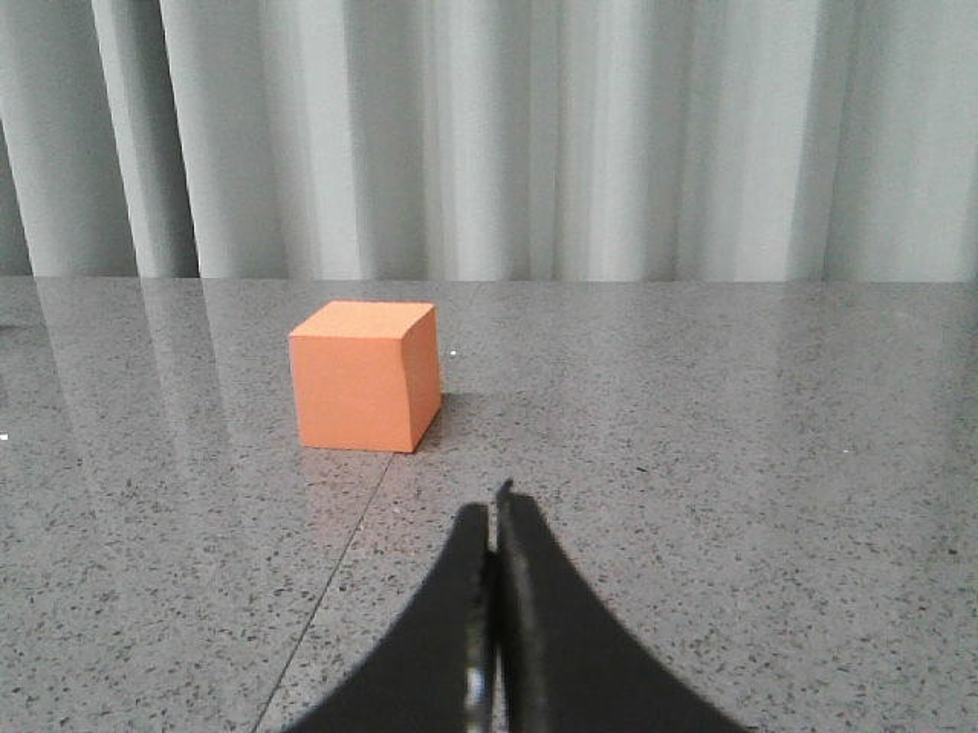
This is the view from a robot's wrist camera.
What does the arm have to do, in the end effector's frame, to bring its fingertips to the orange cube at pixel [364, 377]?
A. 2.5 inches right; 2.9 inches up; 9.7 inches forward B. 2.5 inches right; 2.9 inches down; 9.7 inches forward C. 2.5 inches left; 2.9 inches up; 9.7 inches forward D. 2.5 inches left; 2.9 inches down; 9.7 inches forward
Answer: D
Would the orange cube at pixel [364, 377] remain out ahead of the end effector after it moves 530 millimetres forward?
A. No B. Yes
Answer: A
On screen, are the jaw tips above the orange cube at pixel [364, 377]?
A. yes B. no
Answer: B
